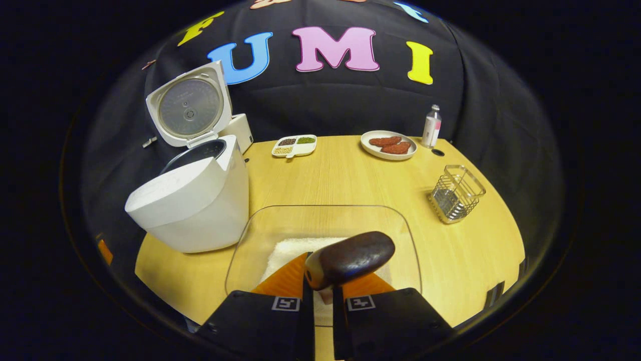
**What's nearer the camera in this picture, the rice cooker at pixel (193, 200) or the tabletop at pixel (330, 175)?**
The rice cooker

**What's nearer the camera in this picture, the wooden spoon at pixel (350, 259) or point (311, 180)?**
The wooden spoon at pixel (350, 259)

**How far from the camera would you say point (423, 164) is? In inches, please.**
17.6 in

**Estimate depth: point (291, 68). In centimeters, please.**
47.8 cm

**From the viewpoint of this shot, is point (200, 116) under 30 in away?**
Yes

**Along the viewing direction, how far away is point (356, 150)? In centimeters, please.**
53.7 cm

